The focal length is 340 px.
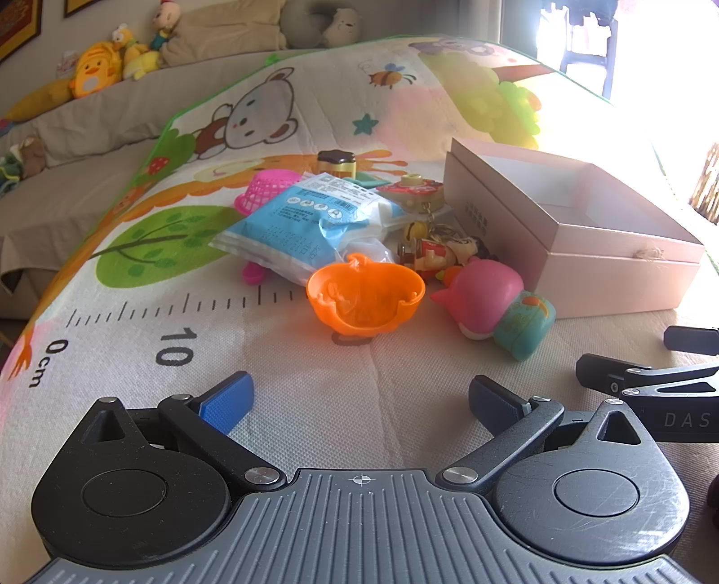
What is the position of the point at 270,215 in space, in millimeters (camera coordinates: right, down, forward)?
(-57, -51, 203)

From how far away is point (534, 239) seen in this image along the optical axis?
0.175 m

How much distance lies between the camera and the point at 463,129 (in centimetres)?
47.2

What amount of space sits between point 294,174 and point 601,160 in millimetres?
468

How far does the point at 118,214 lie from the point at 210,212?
0.389m

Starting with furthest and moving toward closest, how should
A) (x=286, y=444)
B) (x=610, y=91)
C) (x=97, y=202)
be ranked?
(x=610, y=91) → (x=97, y=202) → (x=286, y=444)

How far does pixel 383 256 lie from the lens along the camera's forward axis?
20.9 centimetres

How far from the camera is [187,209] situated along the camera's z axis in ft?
1.016

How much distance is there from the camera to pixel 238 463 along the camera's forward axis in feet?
0.212

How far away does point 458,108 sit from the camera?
474mm

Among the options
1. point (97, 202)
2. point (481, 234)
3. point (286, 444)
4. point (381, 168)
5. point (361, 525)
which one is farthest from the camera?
point (97, 202)

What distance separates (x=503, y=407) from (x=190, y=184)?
41.1 cm

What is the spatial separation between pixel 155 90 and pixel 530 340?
4.510 ft

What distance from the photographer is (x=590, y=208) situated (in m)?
0.335

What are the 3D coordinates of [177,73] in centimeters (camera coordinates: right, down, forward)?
(-66.3, -80.8, 88.1)

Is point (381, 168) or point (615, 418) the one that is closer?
point (615, 418)

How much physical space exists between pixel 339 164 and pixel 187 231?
0.155 m

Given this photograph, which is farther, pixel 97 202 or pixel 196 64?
pixel 196 64

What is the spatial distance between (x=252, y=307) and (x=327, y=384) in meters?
0.073

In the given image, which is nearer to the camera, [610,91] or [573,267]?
[573,267]

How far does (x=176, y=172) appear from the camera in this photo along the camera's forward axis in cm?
55.9

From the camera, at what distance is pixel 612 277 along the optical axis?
0.598 ft

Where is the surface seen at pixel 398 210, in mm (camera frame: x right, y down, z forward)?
(29, -66, 251)
